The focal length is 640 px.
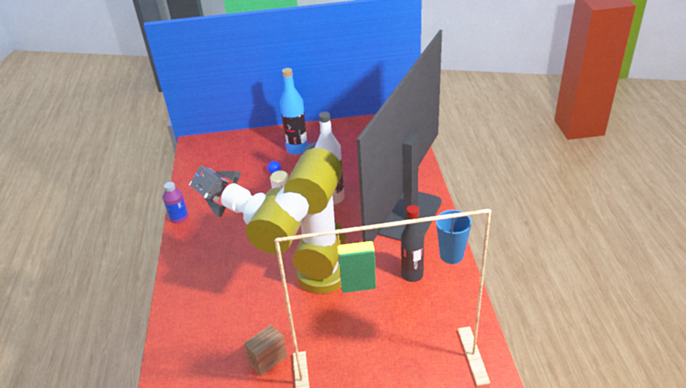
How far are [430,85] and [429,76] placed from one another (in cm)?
4.1

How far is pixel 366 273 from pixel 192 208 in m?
0.92

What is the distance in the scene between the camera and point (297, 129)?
82.85 inches

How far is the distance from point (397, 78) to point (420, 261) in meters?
0.84

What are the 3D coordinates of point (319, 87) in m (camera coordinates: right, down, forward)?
(-0.084, -0.374, 2.237)

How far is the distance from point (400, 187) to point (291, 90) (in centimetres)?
52.2

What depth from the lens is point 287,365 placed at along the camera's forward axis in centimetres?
150.9

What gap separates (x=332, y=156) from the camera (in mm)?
1520

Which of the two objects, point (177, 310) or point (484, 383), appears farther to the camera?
point (177, 310)

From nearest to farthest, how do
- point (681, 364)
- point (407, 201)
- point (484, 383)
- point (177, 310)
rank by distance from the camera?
point (484, 383) < point (177, 310) < point (407, 201) < point (681, 364)

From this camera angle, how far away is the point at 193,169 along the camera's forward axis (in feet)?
7.02

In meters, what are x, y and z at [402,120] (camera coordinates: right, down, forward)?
(0.154, -0.190, 1.651)

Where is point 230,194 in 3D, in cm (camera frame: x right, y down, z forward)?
(-27.5, 0.1, 156.0)

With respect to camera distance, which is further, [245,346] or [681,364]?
[681,364]

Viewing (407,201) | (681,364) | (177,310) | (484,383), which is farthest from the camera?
(681,364)

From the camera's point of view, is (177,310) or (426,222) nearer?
(177,310)

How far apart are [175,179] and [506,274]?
1.54 meters

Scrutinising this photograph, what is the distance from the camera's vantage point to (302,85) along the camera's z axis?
2224 millimetres

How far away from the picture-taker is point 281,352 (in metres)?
1.50

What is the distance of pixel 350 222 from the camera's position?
1.88 meters

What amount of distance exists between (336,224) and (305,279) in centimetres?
16.6

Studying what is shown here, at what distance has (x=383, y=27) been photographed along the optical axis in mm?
2120

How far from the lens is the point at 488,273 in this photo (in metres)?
2.86
